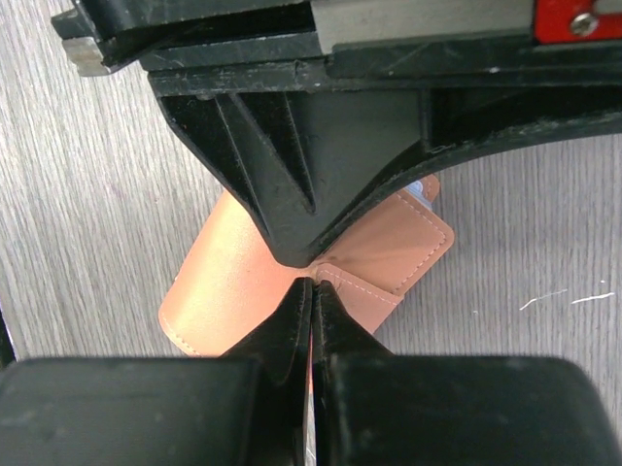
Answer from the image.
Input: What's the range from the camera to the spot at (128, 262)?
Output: 0.188 m
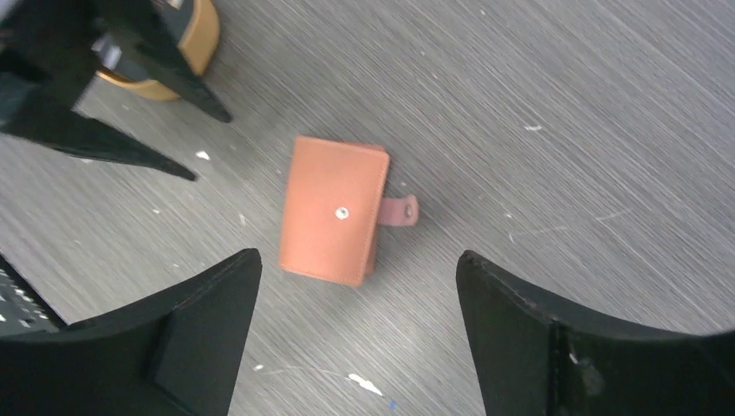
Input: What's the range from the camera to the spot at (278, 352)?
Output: 0.312 m
